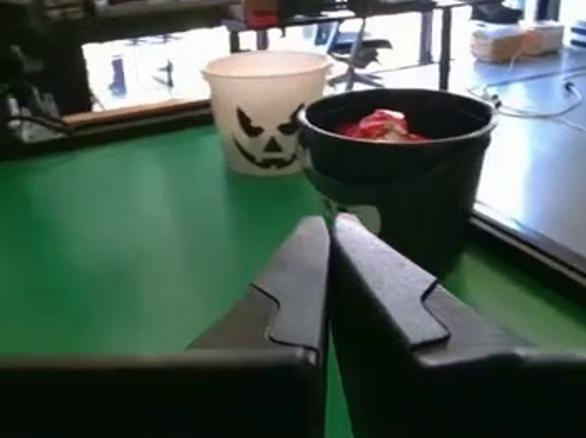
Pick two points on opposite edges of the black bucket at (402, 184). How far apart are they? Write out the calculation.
Physical size: about 12.5 cm
Opposite edges: (303, 149), (475, 192)
Size in pixels = sqrt((475 - 303)^2 + (192 - 149)^2) = 177 px
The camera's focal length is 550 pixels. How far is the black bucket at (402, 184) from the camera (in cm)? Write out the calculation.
Depth = focal length * physical size / size in pixels = 550 * 12.5 / 177 = 38.8 cm
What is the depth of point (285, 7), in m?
2.477
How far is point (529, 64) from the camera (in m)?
4.730
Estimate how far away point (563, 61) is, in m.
4.781
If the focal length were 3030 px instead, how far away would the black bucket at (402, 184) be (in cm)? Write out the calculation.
Depth = focal length * physical size / size in pixels = 3030 * 12.5 / 177 = 214.0 cm
